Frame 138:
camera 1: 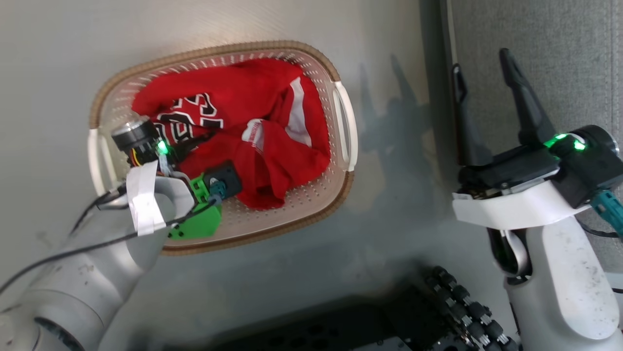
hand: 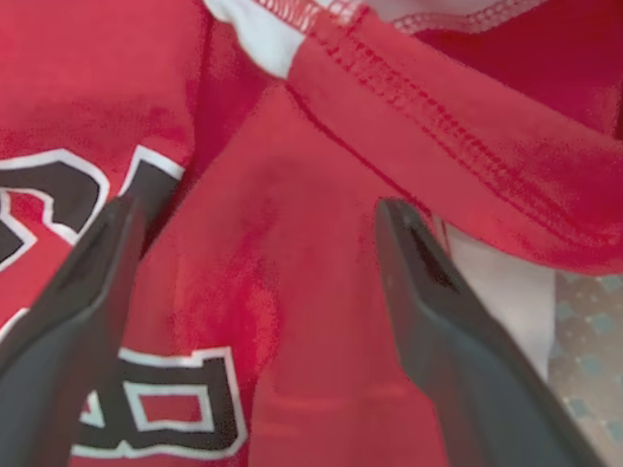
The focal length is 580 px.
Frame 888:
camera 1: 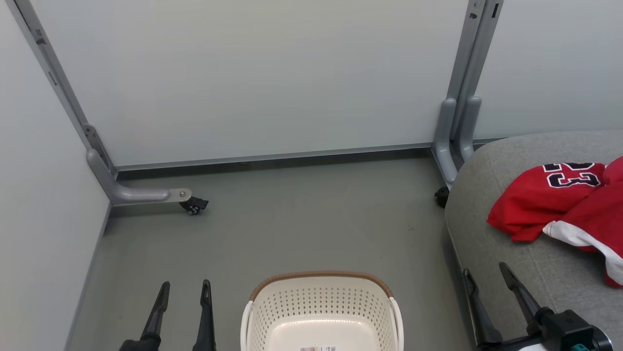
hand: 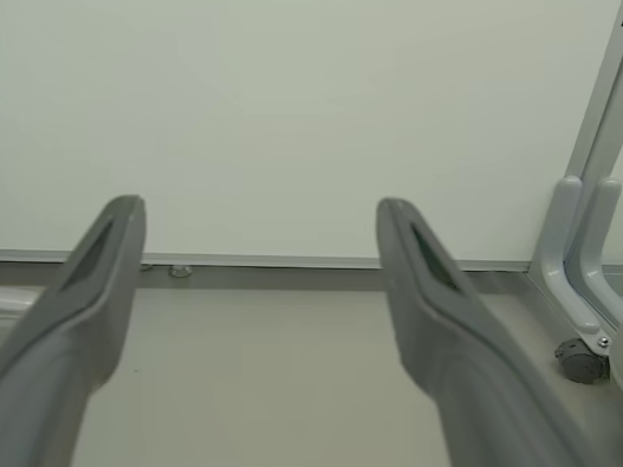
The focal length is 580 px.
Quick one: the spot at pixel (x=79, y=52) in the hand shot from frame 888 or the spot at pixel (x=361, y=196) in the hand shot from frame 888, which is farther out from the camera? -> The spot at pixel (x=361, y=196) in the hand shot from frame 888
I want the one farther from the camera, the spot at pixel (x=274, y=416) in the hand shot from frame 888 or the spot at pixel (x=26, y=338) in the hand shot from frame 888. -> The spot at pixel (x=274, y=416) in the hand shot from frame 888
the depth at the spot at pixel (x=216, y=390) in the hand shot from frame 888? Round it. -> 0.77 m
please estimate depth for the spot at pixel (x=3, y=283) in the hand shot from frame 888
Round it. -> 0.88 m
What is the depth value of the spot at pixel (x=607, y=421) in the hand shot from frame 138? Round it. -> 0.18 m
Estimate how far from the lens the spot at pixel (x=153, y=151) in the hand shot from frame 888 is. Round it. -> 0.79 m
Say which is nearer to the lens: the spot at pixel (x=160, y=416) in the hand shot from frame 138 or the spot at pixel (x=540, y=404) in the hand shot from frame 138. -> The spot at pixel (x=540, y=404) in the hand shot from frame 138
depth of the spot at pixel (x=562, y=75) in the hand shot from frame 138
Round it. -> 0.13 m
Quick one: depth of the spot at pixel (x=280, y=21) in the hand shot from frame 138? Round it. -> 0.12 m
